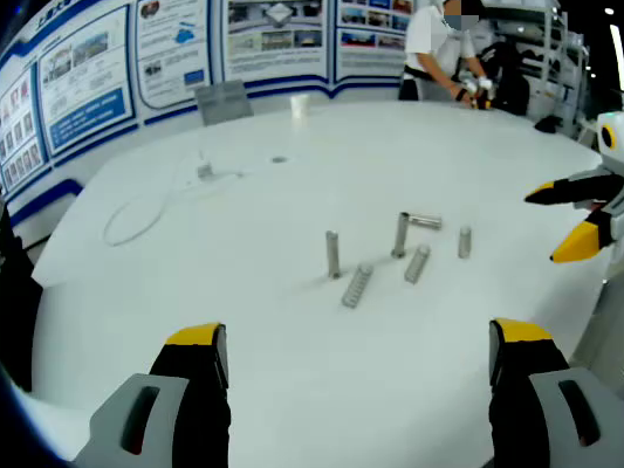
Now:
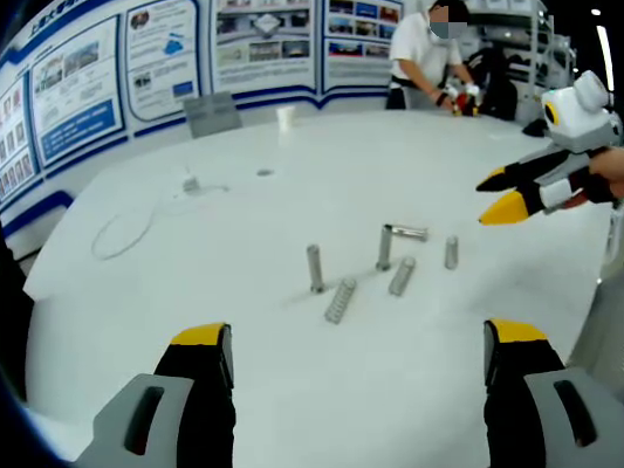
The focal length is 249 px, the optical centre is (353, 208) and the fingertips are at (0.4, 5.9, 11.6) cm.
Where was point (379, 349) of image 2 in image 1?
[394, 334]
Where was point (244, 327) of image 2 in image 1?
[255, 314]
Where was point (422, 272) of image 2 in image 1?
[436, 260]
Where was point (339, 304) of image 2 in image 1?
[355, 289]
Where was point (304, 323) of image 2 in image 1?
[320, 308]
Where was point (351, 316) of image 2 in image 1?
[367, 302]
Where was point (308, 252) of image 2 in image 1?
[327, 237]
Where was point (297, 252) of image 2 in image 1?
[314, 238]
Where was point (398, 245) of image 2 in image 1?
[414, 233]
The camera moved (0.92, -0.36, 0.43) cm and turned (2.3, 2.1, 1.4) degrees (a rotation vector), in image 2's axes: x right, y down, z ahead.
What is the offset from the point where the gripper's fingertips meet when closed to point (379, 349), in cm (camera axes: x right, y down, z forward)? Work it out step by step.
Match in image 1: (394, 334)
Lens distortion: too large to triangulate
Depth by eye ≈ 19.6 cm
Right of the camera ≈ 2.3 cm
Down from the camera ≈ 12.6 cm
Offset = (right, down, depth) - fingertips = (2.3, 12.6, 19.6) - (0.4, 5.9, 11.6) = (1.9, 6.7, 8.0) cm
Would closing now pinch that exact spot? no
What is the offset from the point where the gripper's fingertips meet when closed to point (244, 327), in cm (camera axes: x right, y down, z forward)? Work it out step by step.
Match in image 1: (255, 314)
Lens distortion: too large to triangulate
Depth by eye ≈ 20.8 cm
Right of the camera ≈ -10.8 cm
Down from the camera ≈ 11.7 cm
Offset = (right, down, depth) - fingertips = (-10.8, 11.7, 20.8) - (0.4, 5.9, 11.6) = (-11.2, 5.8, 9.2) cm
Would closing now pinch that exact spot? no
